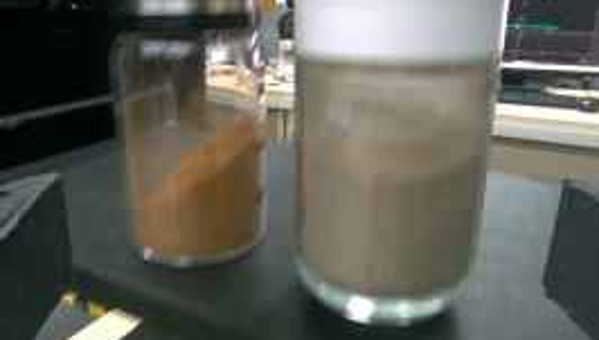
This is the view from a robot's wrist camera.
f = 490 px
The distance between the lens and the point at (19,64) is 1.234 metres.
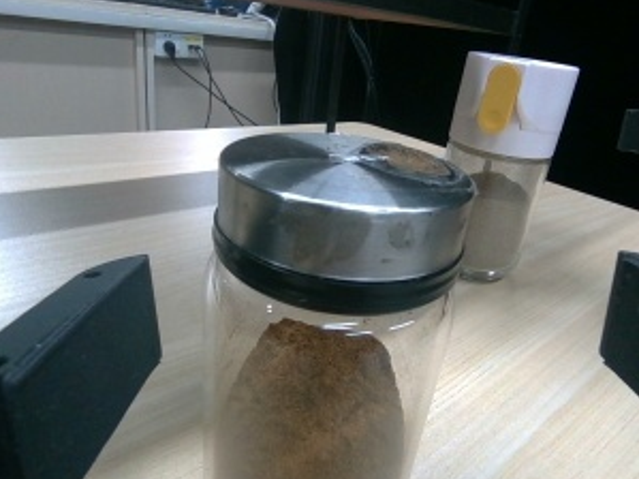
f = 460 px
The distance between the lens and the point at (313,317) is 0.100 metres.
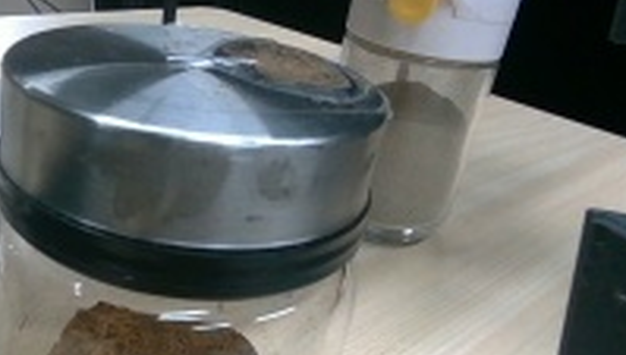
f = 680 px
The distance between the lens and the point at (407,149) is 0.326 metres.
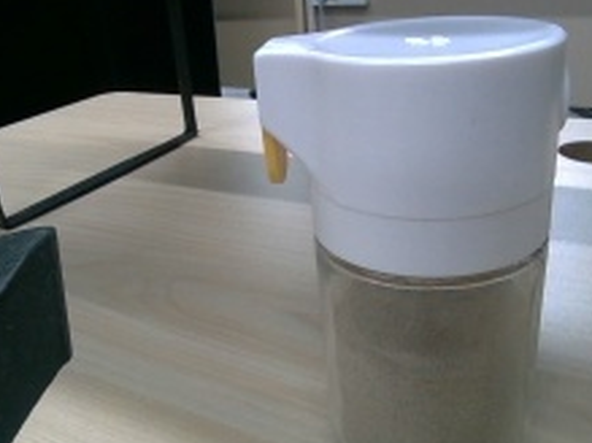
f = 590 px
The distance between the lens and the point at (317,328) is 0.253 metres.
